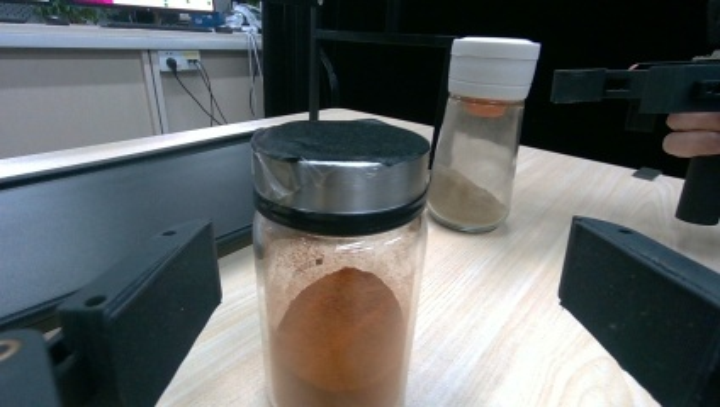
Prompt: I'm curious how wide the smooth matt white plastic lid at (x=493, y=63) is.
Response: 1.2 in or so.

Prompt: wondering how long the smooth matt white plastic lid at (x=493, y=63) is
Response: About 1.8 in, I think.

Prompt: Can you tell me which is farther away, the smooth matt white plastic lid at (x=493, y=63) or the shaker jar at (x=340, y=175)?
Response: The smooth matt white plastic lid is deeper.

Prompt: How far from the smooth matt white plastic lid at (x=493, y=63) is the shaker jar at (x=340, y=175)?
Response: ~6.5 in

